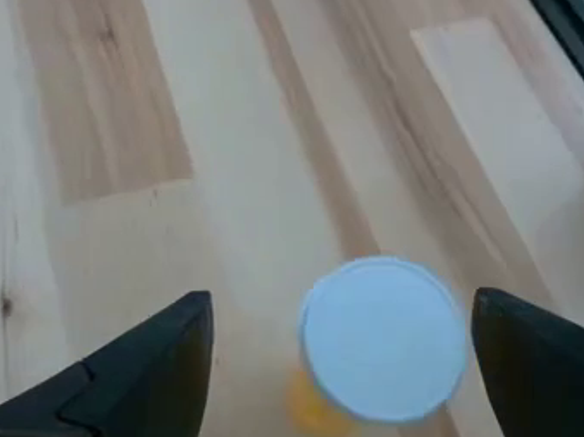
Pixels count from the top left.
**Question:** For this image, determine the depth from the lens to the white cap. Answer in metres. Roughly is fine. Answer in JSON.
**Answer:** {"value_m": 0.09}

